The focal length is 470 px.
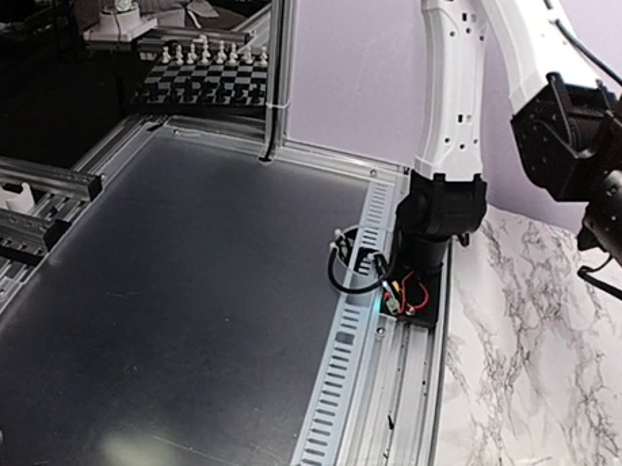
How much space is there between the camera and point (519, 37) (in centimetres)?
29.9

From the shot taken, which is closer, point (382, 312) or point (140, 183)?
point (382, 312)

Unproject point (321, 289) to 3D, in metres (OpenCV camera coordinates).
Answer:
(0.013, 0.066, 0.549)

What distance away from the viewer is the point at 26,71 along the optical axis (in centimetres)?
274.5

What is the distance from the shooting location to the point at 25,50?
2.934 meters

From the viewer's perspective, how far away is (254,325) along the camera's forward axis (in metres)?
0.498

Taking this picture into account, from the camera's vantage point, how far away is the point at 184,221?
0.609 m

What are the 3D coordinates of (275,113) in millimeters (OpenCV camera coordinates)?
(-54, -190, 725)

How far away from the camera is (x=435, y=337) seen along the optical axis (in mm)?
512

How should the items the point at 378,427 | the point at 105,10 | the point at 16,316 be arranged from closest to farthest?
the point at 378,427 < the point at 16,316 < the point at 105,10

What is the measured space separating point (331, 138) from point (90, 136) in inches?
72.91

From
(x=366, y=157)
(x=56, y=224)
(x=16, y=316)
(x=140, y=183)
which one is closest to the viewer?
(x=16, y=316)

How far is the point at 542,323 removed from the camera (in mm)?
544

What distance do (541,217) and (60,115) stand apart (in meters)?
2.458

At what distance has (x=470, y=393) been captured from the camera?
0.461 metres

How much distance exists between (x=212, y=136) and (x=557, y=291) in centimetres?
59.5

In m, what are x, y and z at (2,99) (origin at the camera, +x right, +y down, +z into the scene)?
(-1.935, -0.873, 2.427)

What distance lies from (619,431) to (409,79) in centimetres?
55.2

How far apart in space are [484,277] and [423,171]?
7.91 inches

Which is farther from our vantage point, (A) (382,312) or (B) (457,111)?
(A) (382,312)

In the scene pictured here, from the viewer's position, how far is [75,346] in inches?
17.57

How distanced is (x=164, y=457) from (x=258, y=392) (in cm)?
11.3

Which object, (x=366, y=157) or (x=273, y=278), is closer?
(x=273, y=278)
